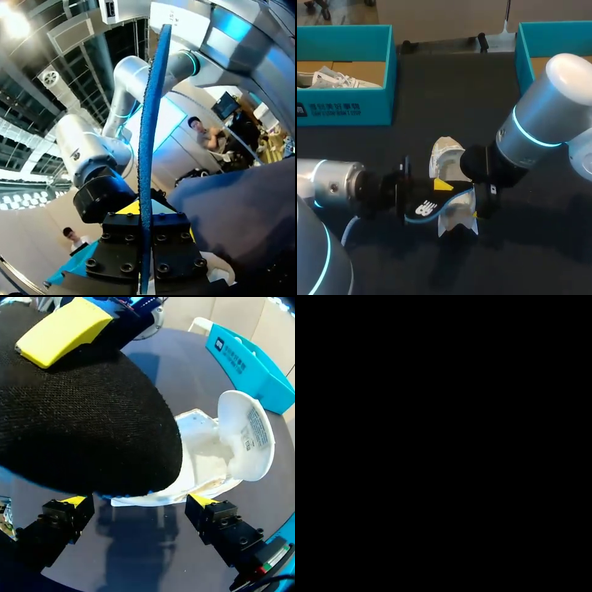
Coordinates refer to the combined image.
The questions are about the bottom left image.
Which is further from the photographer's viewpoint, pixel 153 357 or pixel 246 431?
pixel 153 357

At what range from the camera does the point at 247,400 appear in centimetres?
7.5

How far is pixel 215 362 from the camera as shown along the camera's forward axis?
1.239ft

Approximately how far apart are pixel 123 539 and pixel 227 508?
178mm

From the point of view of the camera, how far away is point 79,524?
69 millimetres

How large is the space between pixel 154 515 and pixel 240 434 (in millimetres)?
169

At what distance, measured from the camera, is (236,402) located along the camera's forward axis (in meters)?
0.09

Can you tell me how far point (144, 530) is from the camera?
176mm

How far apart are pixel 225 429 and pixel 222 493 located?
145mm

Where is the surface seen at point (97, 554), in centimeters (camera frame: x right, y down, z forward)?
(-8.3, 19.0, 14.9)

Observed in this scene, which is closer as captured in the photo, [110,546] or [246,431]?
[246,431]

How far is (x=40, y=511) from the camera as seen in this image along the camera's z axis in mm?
164

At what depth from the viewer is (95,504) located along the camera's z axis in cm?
18.5

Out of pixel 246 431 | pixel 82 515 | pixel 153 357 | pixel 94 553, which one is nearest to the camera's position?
pixel 82 515

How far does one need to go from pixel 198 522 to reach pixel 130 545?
154mm

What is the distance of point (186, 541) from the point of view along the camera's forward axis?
0.557ft

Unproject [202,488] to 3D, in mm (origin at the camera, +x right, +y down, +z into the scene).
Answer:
(52, 40, 108)
